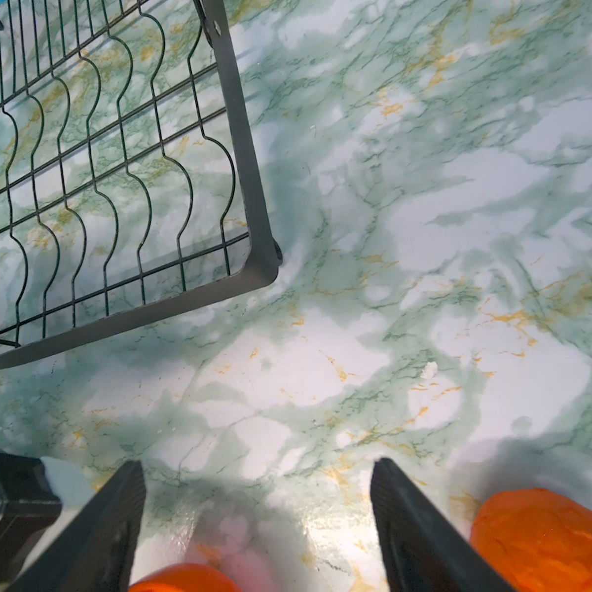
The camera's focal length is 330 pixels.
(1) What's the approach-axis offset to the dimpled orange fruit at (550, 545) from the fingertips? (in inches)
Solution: 0.4
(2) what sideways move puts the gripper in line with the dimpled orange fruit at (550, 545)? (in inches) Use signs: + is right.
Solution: 4.5
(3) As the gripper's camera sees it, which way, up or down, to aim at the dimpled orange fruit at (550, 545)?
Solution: down
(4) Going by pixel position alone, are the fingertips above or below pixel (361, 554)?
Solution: above
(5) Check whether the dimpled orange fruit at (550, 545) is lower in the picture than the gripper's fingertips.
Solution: yes
